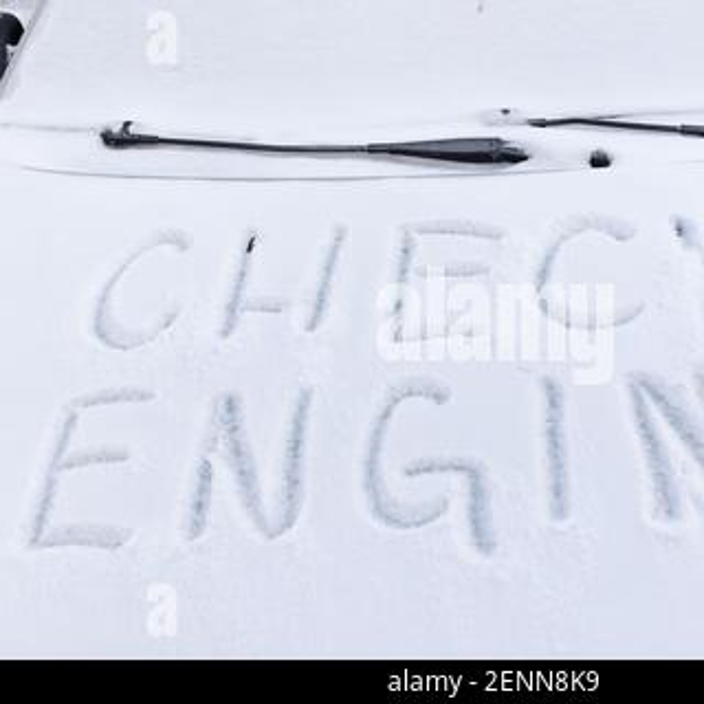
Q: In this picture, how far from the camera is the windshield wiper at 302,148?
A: Roughly 301.2 centimeters.
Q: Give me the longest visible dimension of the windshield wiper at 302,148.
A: Roughly 60.0 centimeters.
